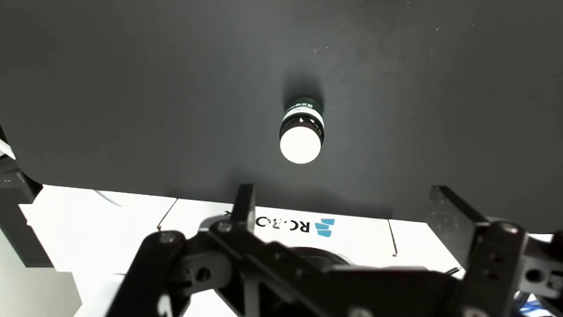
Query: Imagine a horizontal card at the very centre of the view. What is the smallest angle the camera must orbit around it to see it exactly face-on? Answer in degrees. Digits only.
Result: 30
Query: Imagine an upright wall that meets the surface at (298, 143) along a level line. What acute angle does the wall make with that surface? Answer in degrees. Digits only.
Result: 87
